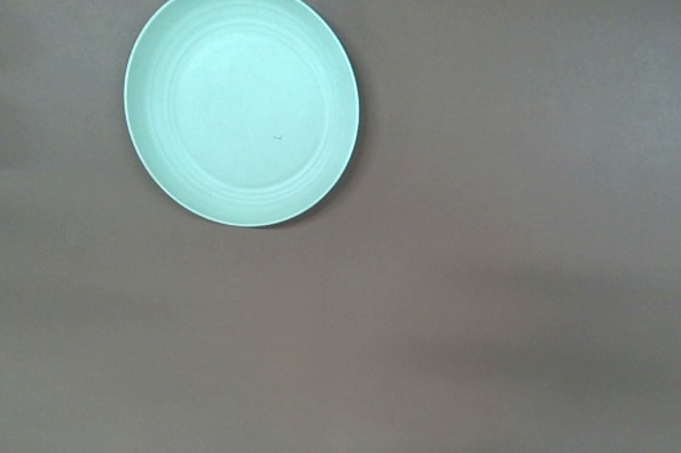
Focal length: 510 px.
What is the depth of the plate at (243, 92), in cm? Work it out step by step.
Real size: about 22.3 cm
Edge pixels: (125, 102), (358, 102)
Apparent size = 358 - 125 = 233 px
Distance = focal length * real size / apparent size = 510 * 22.3 / 233 = 48.8 cm
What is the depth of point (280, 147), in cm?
51.6
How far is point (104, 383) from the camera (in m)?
0.593
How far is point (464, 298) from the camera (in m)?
0.564
